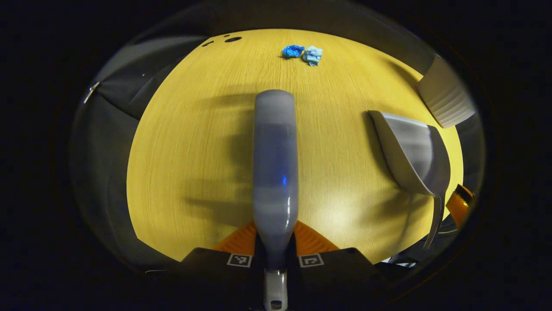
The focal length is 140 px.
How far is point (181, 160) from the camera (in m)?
0.153
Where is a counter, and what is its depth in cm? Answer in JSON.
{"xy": [194, 142], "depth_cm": 15.7}
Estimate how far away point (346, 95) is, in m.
0.166
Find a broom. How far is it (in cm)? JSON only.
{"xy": [275, 160], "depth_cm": 10.4}
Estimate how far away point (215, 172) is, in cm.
14.9
